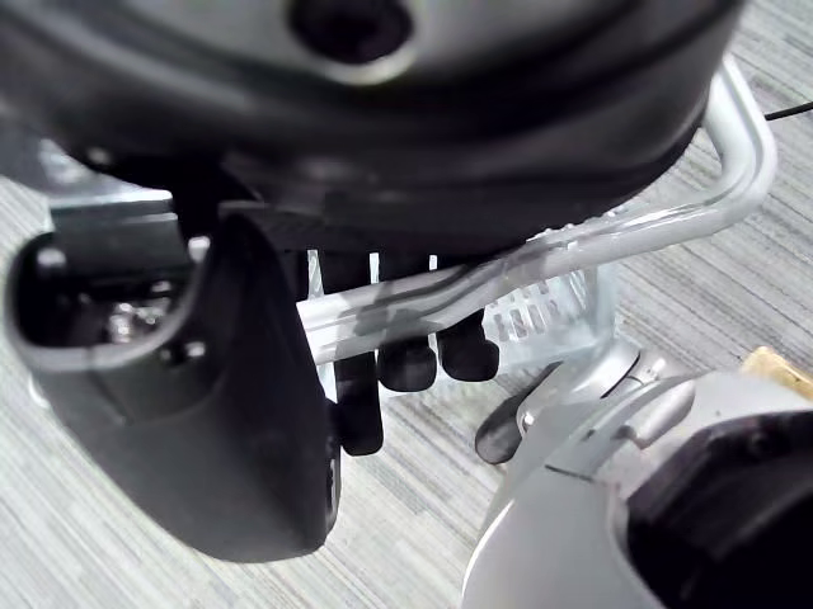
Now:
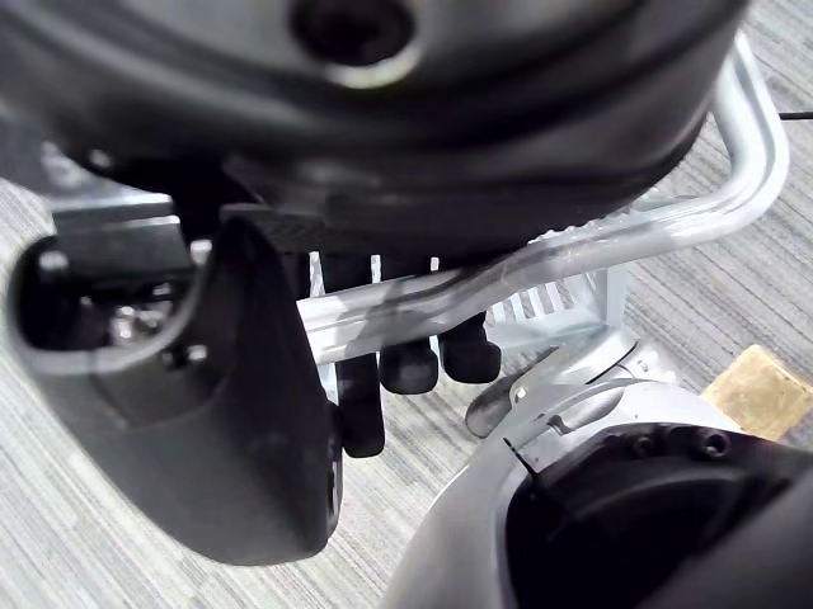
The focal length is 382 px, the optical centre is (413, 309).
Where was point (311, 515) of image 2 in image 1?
on the gripper
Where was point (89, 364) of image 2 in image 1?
on the gripper
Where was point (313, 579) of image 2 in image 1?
out of view
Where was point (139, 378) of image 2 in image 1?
on the gripper
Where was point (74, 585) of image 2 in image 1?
out of view
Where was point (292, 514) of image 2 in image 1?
on the gripper
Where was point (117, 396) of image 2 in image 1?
on the gripper
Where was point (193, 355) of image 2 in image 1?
on the gripper
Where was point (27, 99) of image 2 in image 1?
on the gripper
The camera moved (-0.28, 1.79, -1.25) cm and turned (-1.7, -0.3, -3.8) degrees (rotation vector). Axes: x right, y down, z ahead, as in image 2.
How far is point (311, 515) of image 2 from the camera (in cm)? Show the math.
In image 1: it moves with the camera, so can't triangulate
Estimated depth: about 7.3 cm
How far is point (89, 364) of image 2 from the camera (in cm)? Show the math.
In image 1: it moves with the camera, so can't triangulate
Estimated depth: about 4.0 cm
